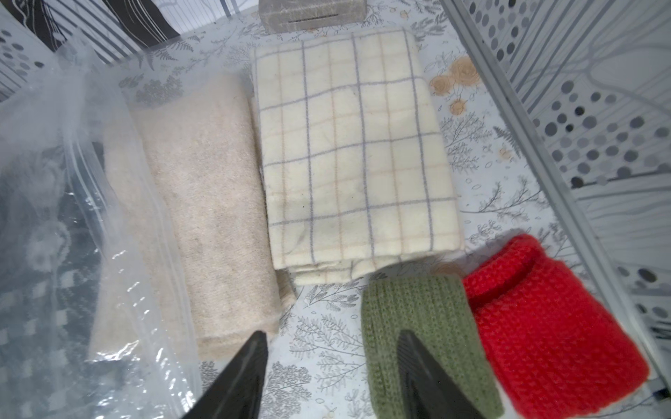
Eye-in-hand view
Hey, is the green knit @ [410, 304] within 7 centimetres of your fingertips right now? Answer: No
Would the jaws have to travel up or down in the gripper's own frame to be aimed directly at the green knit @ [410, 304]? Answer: Down
